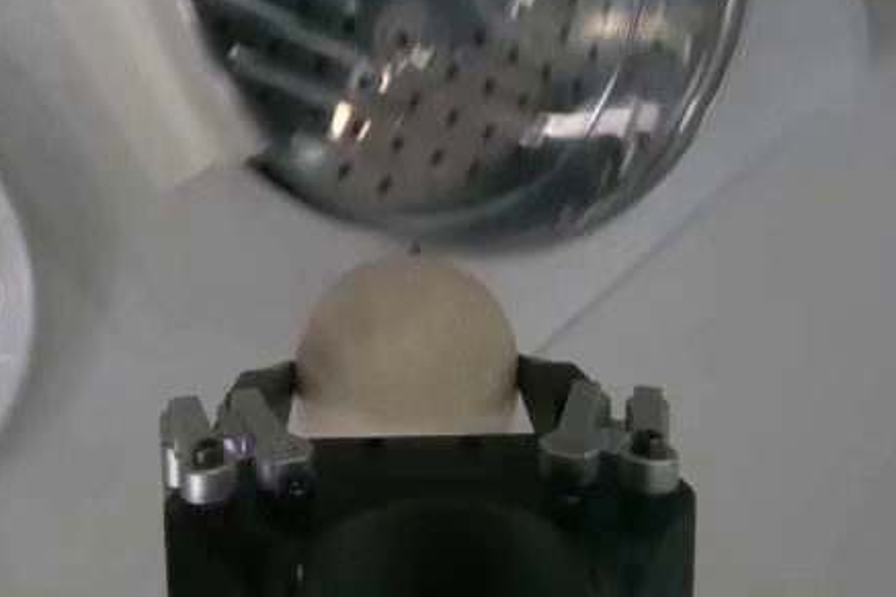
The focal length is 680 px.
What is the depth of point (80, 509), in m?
0.435
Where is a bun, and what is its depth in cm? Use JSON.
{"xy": [406, 339], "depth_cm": 23.1}
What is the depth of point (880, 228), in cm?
67.6
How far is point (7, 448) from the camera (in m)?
0.405
